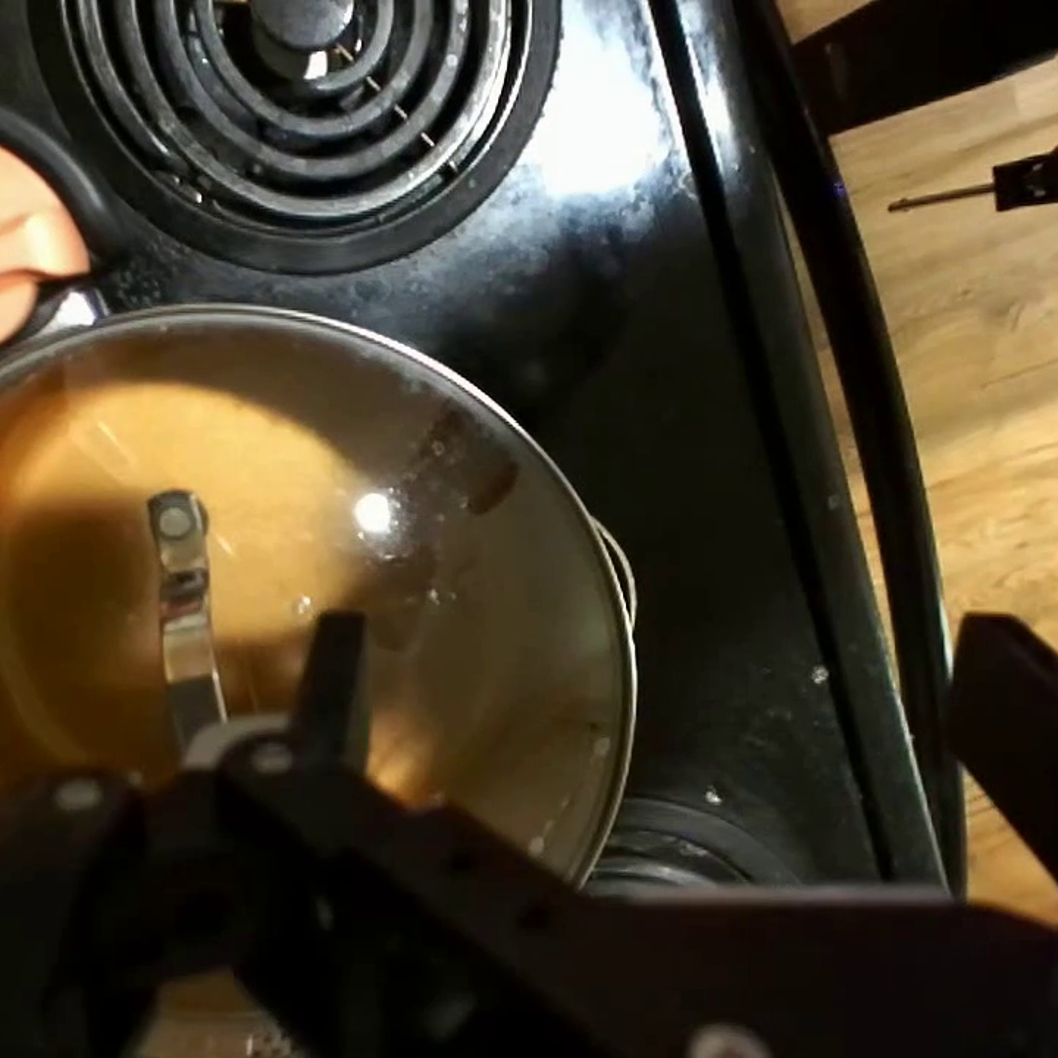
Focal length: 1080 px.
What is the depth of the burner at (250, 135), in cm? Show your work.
True size ≈ 16.0 cm
Opposite edges: (78, 135), (526, 135)
Size in the image = 526 - 78 = 448 px
Distance = focal length * true size / size in the image = 1080 * 16.0 / 448 = 38.6 cm
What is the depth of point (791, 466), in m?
0.434
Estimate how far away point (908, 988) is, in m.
0.085
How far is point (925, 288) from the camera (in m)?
1.372
